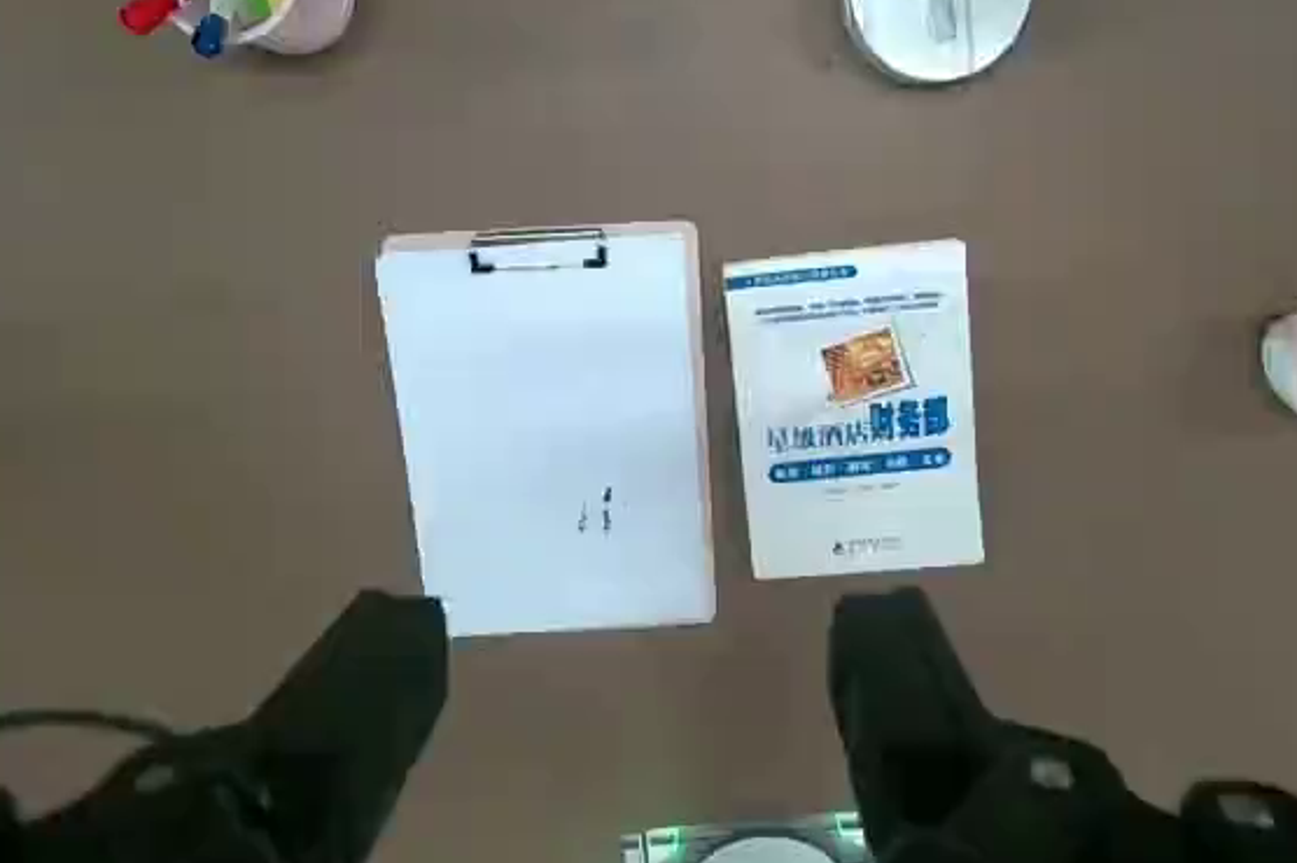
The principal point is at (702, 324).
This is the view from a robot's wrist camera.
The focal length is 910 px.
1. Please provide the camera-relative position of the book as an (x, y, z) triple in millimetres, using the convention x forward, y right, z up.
(649, 108, -59)
